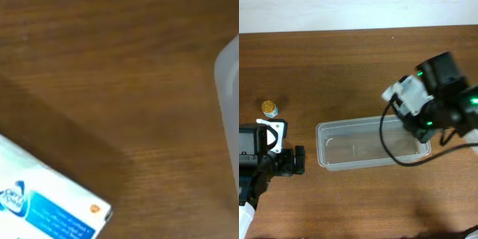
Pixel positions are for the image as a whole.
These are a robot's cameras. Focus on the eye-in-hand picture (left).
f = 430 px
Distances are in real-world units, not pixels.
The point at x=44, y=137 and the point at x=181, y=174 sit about 8.1 cm from each other.
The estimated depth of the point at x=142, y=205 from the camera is 24.1 cm.
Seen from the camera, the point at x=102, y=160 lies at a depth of 24.1 cm.
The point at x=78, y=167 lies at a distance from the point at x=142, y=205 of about 4.2 cm.
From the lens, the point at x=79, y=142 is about 24.1 cm away.
